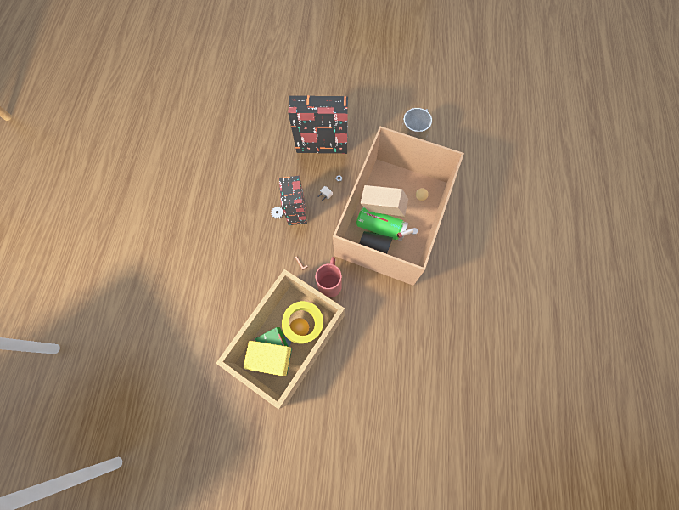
which one is more distant the mug near (329, 279) or the sponge near (267, 358)
The mug

What's the z-distance of the box near (384, 200) from the camera in millimeters? A rough figure will do. Write numbers in words.
One thousand forty-three millimetres

The spot at (434, 269) vs the spot at (318, 343): how much deeper into the scene is the first in millimeters? A rough figure will do. Write numbers in words.
One hundred eighty-three millimetres

Camera-to-spot at (515, 278) range in millimeters? A rough figure will do. Write numbers in words.
One thousand one hundred forty-five millimetres

Say which is more distant from the camera: the spot at (582, 141) or the spot at (422, 307).
The spot at (582, 141)

From this vantage point, how far off is the spot at (214, 286) in millimeters? A rough figure will do. Write numbers in words.
One thousand one hundred forty-nine millimetres

How far is the sponge near (267, 358) from the spot at (434, 269) in millimeters? A rough figure will do. Write numbers in words.
Five hundred fifty-nine millimetres

